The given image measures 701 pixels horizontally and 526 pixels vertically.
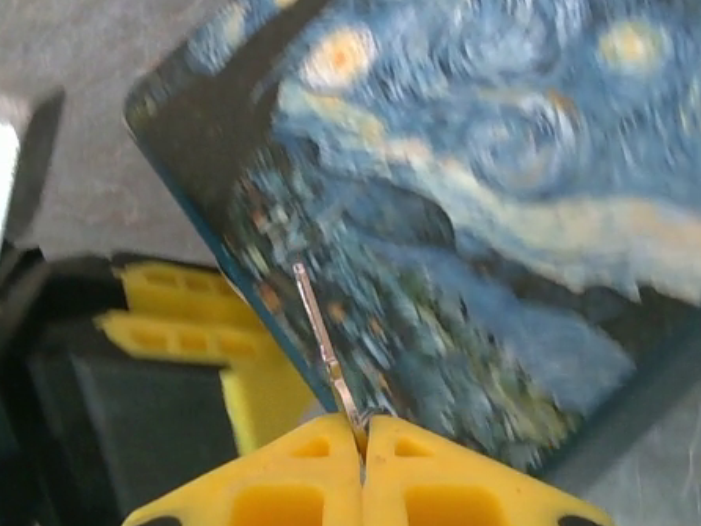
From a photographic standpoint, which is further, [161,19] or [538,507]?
[161,19]

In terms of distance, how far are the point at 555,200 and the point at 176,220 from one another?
0.832 feet

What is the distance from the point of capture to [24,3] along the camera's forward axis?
21.03 inches

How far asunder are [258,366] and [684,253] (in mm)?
106

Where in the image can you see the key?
(324, 350)

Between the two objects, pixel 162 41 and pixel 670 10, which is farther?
pixel 162 41

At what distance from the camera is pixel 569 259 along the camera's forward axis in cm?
13.2

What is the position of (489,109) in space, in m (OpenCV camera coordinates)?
(0.035, -0.039, 0.152)

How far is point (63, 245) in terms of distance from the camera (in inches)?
16.21

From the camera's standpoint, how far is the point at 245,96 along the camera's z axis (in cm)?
19.1

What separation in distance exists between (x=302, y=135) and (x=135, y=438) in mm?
91

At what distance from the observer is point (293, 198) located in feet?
0.554

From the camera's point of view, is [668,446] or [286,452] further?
[668,446]

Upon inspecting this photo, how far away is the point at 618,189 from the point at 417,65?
0.217 ft

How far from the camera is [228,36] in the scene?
207mm

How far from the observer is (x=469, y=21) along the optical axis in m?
0.163

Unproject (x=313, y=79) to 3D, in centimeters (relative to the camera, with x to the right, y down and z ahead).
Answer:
(-1.1, -5.5, 18.0)

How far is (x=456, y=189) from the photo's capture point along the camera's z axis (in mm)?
150
